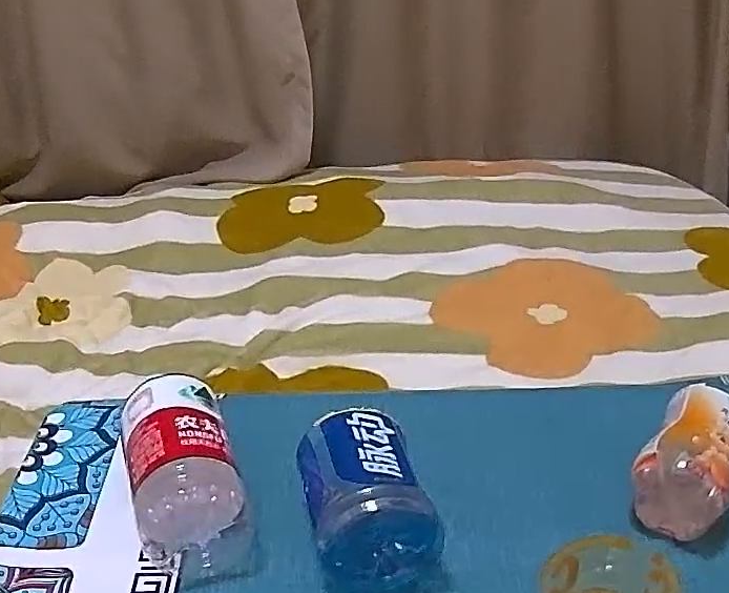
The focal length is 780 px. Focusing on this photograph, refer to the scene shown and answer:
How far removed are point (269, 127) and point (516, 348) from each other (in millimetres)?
733

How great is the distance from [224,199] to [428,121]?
1.593 feet

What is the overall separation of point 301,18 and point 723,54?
32.80 inches

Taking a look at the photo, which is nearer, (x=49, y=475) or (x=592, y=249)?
(x=49, y=475)

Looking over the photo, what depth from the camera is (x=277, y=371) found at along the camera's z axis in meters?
0.908

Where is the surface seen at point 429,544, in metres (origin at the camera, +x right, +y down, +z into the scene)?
(0.032, 0.121, 0.371)

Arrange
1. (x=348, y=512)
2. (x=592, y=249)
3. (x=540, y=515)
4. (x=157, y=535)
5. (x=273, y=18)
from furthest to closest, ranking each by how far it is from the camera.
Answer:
(x=273, y=18) → (x=592, y=249) → (x=540, y=515) → (x=157, y=535) → (x=348, y=512)

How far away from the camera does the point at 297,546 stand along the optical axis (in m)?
0.417

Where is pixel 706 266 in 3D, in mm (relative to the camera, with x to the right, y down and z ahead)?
(507, -63, 1099)

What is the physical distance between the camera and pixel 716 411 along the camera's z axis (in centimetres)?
42.0

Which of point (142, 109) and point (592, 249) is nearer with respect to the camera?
point (592, 249)

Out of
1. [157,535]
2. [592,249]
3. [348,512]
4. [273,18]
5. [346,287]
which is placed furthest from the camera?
[273,18]

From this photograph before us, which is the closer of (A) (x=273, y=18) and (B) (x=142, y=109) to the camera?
(A) (x=273, y=18)

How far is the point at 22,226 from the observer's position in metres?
1.286

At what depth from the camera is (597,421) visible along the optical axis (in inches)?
19.96

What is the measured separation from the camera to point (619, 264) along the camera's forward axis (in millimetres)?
1105

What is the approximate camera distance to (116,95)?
4.759 feet

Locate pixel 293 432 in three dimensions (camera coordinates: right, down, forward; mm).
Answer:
(-47, 89, 508)

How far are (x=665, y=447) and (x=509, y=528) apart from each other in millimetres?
99

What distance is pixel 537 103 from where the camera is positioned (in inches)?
61.78

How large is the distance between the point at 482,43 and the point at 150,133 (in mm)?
664

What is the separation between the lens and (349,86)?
153.4 centimetres

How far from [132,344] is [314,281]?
0.259 m
